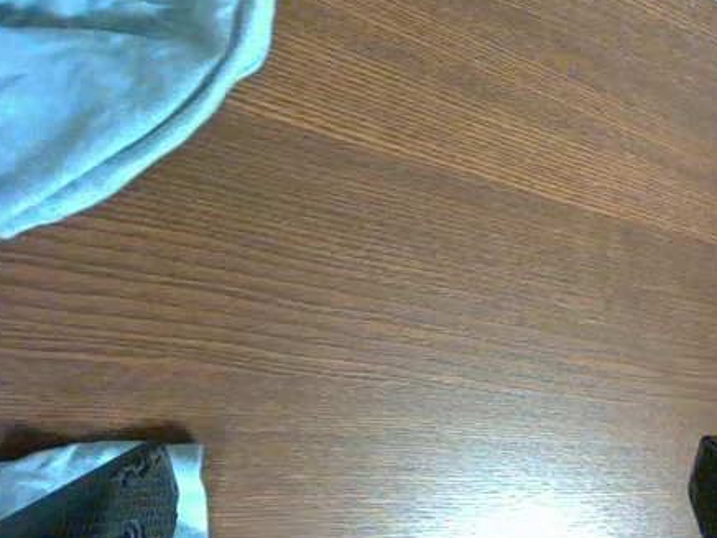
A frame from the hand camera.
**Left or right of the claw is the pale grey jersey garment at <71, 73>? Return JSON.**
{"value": "left"}

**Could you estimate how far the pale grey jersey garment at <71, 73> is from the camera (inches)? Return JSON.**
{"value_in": 6.8}

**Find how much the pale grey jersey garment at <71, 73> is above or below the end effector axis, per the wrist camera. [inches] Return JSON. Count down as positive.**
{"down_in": -2.2}

